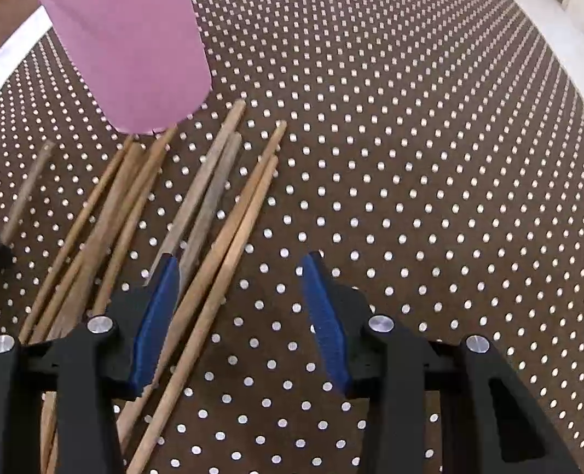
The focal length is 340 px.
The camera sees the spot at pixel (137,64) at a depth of 15 cm.
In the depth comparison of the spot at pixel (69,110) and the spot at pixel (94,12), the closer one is the spot at pixel (94,12).
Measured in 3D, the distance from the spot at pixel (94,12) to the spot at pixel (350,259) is 17 cm.
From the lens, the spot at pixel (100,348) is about 7 cm away.
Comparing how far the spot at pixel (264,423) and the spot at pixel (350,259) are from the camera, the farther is the spot at pixel (350,259).
